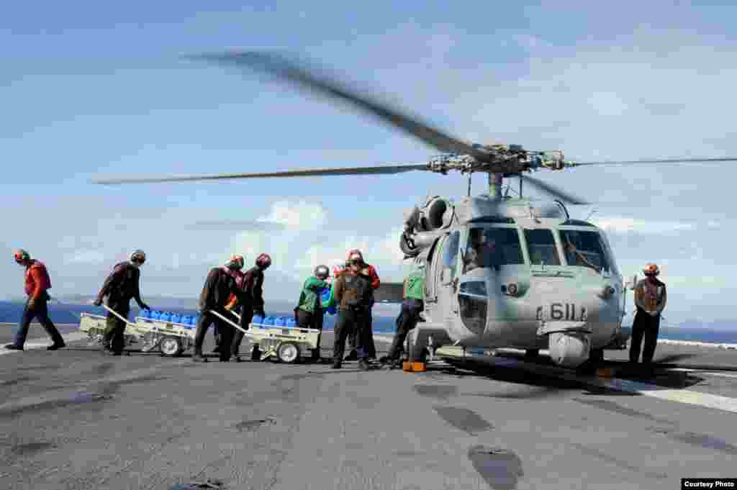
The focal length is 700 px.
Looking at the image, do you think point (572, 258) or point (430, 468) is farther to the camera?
point (572, 258)

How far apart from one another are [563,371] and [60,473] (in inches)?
392

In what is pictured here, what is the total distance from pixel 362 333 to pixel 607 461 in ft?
28.6

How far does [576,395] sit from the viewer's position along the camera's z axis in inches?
373

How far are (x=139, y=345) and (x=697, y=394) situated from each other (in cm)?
1429

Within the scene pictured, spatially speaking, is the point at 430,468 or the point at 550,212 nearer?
the point at 430,468

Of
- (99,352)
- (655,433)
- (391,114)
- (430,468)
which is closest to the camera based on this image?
(430,468)

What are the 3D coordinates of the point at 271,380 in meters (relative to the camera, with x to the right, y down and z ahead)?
(-1.44, 2.01, 10.41)

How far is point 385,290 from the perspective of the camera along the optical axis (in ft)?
51.8

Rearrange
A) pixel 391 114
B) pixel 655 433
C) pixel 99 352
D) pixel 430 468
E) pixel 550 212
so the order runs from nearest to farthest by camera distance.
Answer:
pixel 430 468 → pixel 655 433 → pixel 391 114 → pixel 550 212 → pixel 99 352

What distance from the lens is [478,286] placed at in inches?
414

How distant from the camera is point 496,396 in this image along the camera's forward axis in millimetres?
9156

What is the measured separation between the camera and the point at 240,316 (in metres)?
14.7

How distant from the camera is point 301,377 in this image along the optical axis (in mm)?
11078

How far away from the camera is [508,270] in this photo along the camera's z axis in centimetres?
1050

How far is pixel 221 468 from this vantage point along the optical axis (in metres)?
4.72

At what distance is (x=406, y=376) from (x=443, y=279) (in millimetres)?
1756

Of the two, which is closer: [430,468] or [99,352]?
[430,468]

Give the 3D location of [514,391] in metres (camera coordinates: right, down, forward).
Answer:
(2.03, 2.03, 9.70)

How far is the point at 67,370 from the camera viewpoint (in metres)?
11.1

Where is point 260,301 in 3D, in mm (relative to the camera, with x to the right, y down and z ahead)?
(-2258, 1170, 14617)

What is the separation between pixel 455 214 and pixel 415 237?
1.69 meters

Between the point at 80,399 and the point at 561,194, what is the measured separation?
33.8ft
